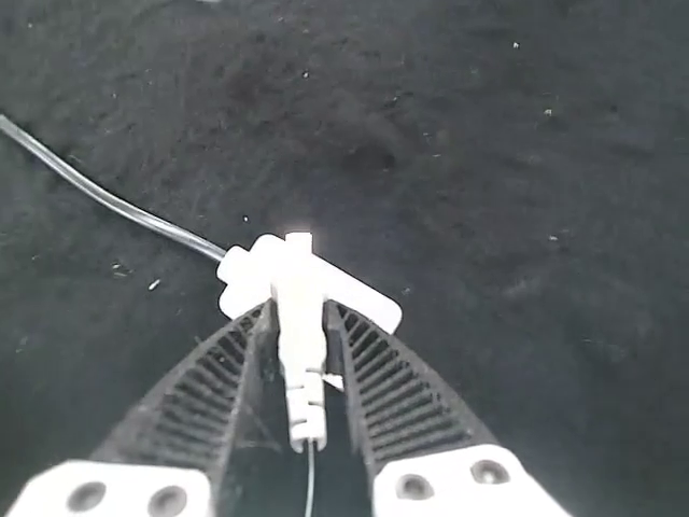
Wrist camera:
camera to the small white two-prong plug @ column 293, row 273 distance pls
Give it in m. 0.125
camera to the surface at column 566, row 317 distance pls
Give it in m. 0.160
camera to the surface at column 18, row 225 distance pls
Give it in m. 0.164
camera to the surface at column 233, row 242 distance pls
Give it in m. 0.164
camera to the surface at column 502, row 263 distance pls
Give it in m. 0.163
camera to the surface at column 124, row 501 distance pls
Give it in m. 0.069
